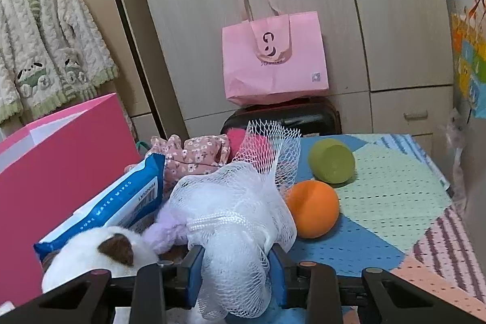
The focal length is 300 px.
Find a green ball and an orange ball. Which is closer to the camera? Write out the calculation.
Green ball: at (332, 160), depth ≈ 25.5 cm
Orange ball: at (312, 207), depth ≈ 20.0 cm
Compare the depths: 20.0 < 25.5
Answer: orange ball
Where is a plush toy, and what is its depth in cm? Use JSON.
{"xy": [106, 255], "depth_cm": 13.3}
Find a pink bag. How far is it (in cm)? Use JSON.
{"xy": [275, 53], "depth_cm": 83.9}
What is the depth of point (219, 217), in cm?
14.2
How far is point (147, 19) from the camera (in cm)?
116.1
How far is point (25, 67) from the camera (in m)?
0.793
